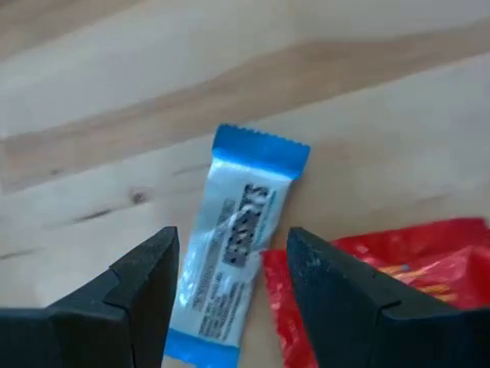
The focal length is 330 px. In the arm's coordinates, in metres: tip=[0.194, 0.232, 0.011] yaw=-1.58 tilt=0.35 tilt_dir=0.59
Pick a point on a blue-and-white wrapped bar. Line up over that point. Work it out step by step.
Blue-and-white wrapped bar: pixel (237, 240)
Where the gripper would land: (241, 236)
Offset right in the picture ≈ -0.002 m
Offset up in the picture ≈ -0.002 m
Picture right, in the arm's axes = (cos(yaw), sin(yaw)) = (cos(-1.58), sin(-1.58)) = (-0.009, -1.000)
Picture up, in the arm's axes = (-sin(yaw), cos(yaw)) = (1.000, -0.009)
Move = offset right · picture right + offset up · picture up = -0.002 · (-0.009, -1.000) + (-0.002) · (1.000, -0.009) = (-0.002, 0.002) m
Goal = tip + move = (0.194, 0.232) + (-0.002, 0.002) = (0.192, 0.234) m
Length of the move = √((-0.002)² + 0.002²) = 0.003 m
Lined up before the move (within 0.02 m)? 0.003 < 0.02, so yes
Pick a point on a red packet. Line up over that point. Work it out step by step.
Red packet: pixel (451, 258)
Where the gripper would land: (241, 236)
Offset right in the picture ≈ 0.073 m
Offset up in the picture ≈ -0.007 m
Picture right, in the arm's axes = (cos(yaw), sin(yaw)) = (cos(-1.58), sin(-1.58)) = (-0.009, -1.000)
Picture up, in the arm's axes = (-sin(yaw), cos(yaw)) = (1.000, -0.009)
Move = offset right · picture right + offset up · picture up = 0.073 · (-0.009, -1.000) + (-0.007) · (1.000, -0.009) = (-0.008, -0.073) m
Goal = tip + move = (0.194, 0.232) + (-0.008, -0.073) = (0.186, 0.159) m
Length of the move = √((-0.008)² + (-0.073)²) = 0.073 m
Lined up before the move (within 0.02 m)? 0.073 ≥ 0.02, so no
